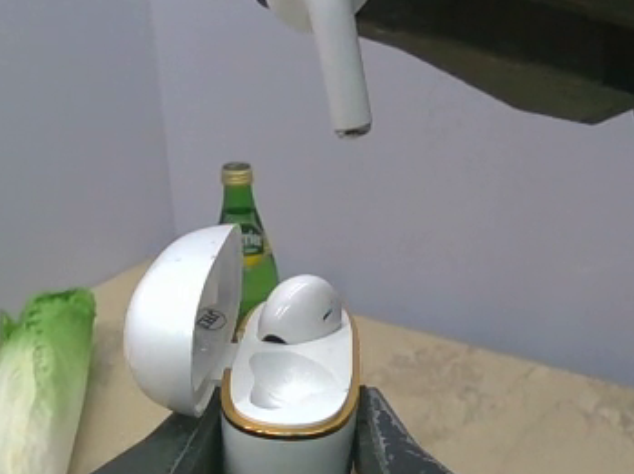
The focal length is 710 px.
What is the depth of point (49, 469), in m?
0.475
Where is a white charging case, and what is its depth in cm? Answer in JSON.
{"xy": [289, 395], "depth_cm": 11.7}
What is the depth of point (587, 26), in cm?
13.1
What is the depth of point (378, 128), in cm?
72.6
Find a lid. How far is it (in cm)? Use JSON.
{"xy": [184, 304], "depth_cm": 11.0}
